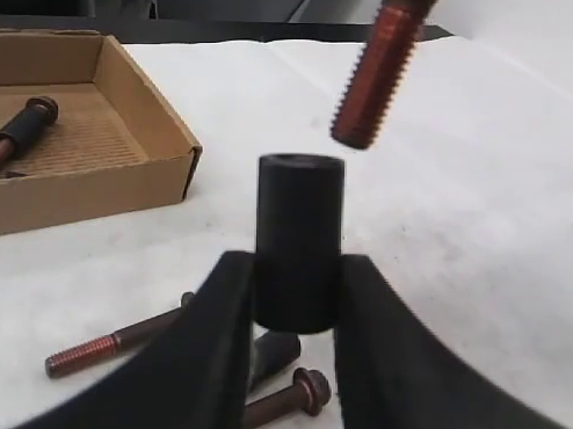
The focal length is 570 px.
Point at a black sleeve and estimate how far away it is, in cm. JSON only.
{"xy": [302, 228], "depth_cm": 11.2}
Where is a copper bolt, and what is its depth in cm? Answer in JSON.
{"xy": [389, 44], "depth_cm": 9.9}
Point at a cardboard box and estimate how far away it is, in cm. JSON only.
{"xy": [144, 114], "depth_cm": 38.2}
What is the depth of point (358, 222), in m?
0.39
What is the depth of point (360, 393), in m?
0.09
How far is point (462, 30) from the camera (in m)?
0.88
